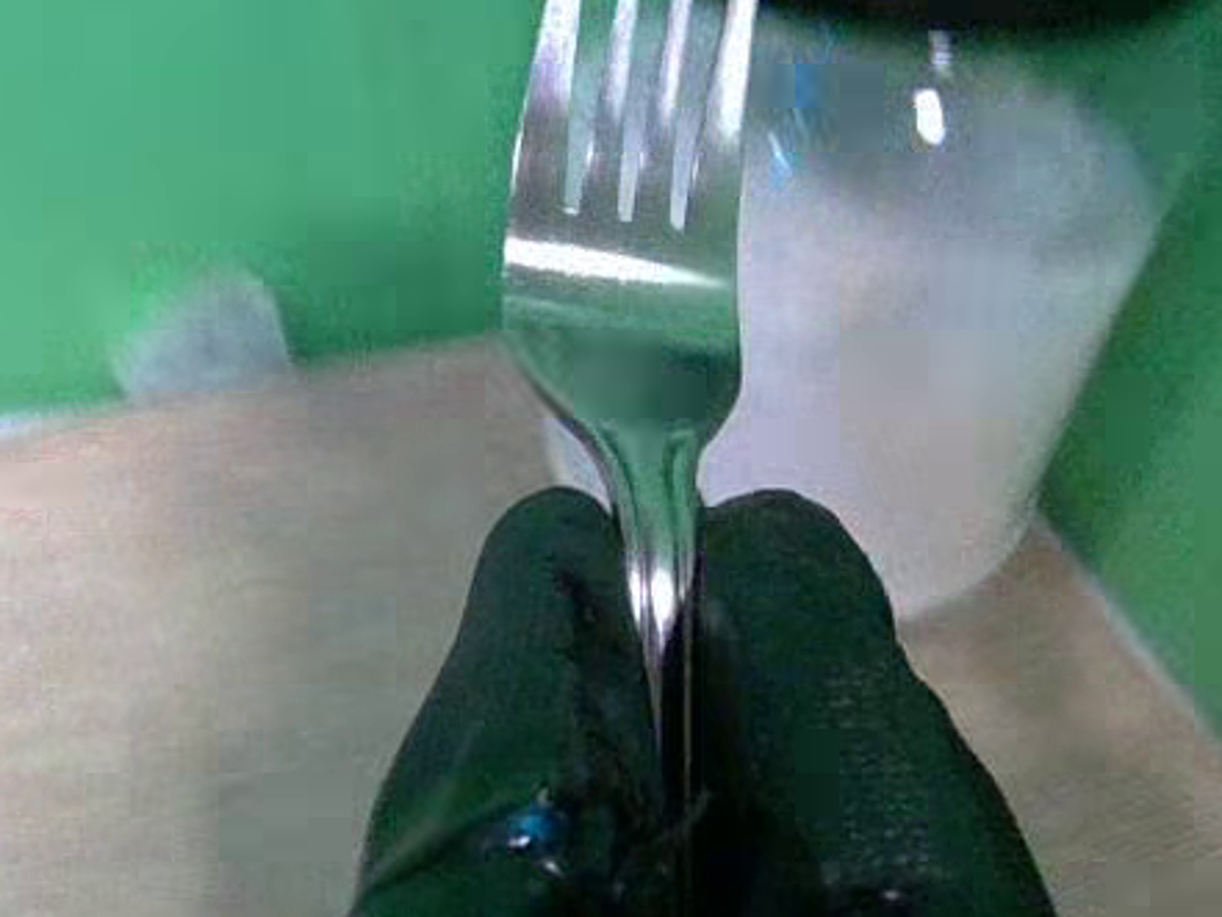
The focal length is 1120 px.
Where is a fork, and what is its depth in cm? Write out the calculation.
Location: (619, 308)
Edge pixels: (502, 317), (738, 331)
Span in pixels = √((738 − 502)² + (331 − 317)²) = 236 px
True span ≈ 2.3 cm
Distance = focal length × true span / span in pixels = 1120 × 2.3 / 236 = 10.9 cm
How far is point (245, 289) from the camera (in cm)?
27.9
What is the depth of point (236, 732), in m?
0.237
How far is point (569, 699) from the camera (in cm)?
6.4
